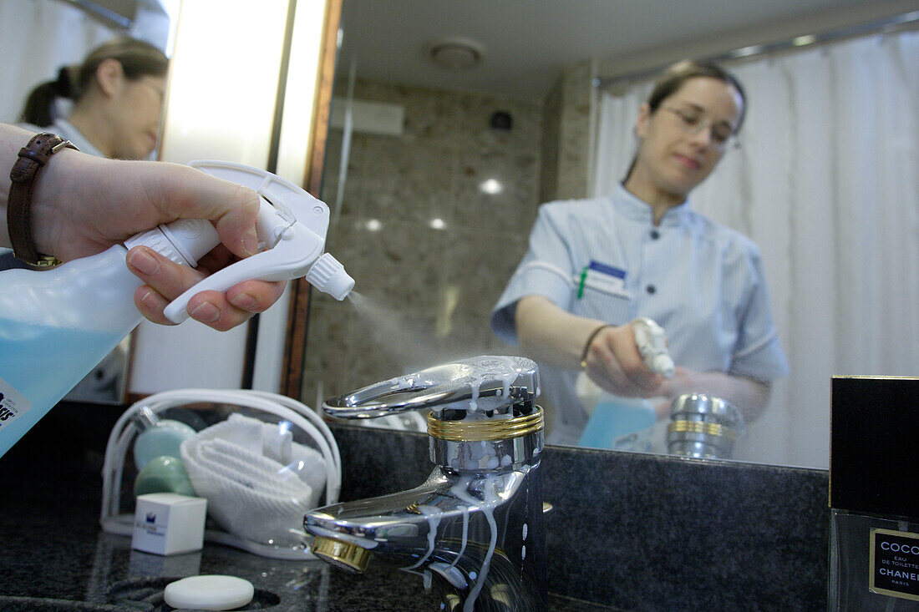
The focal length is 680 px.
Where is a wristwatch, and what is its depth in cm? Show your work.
Location: (25, 197)
Opposite edges: (21, 260), (38, 134)
Span in pixels = sqrt((38 - 21)**2 + (260 - 134)**2) = 127 px
Actual span ~ 6.5 cm
Depth = focal length * actual span / span in pixels = 680 * 6.5 / 127 = 34.8 cm
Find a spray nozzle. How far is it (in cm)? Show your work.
Location: (276, 236)
Opposite edges: (125, 242), (323, 238)
Span in pixels = sqrt((323 - 125)**2 + (242 - 238)**2) = 198 px
Actual span ~ 9.8 cm
Depth = focal length * actual span / span in pixels = 680 * 9.8 / 198 = 33.7 cm
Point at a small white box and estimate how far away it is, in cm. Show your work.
Location: (169, 523)
Opposite edges: (134, 528), (205, 517)
Span in pixels = sqrt((205 - 134)**2 + (528 - 517)**2) = 72 px
Actual span ~ 4.9 cm
Depth = focal length * actual span / span in pixels = 680 * 4.9 / 72 = 46.3 cm
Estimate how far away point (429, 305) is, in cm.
55.9
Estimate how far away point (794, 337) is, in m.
0.508
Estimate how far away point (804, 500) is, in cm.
38.5
